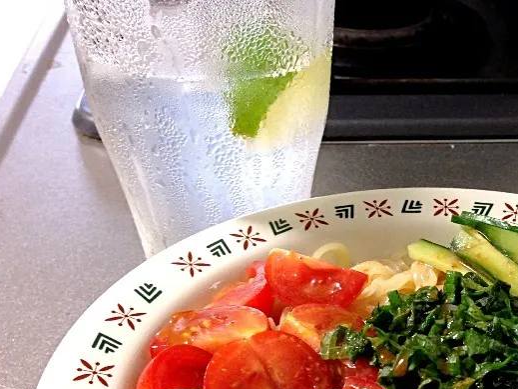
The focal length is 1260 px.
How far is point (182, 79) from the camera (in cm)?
39.7
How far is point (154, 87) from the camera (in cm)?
39.8
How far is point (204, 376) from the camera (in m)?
0.353
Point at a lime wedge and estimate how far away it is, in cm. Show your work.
Pixel: (259, 74)
Opposite edges: (235, 134), (276, 29)
Span in the image = sqrt((276 - 235)**2 + (134 - 29)**2) = 113 px
Actual span ~ 3.6 cm
Distance = focal length * actual span / span in the image = 1260 * 3.6 / 113 = 40.1 cm
